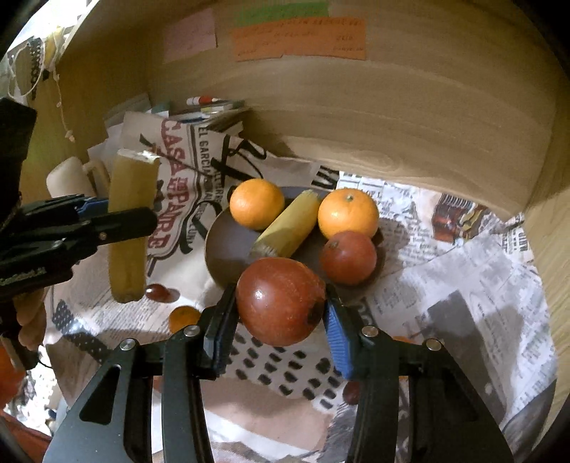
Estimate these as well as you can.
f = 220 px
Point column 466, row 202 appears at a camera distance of 9.7 inches.
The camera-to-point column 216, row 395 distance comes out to 5.4 inches.
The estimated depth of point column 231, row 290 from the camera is 4.2 inches.
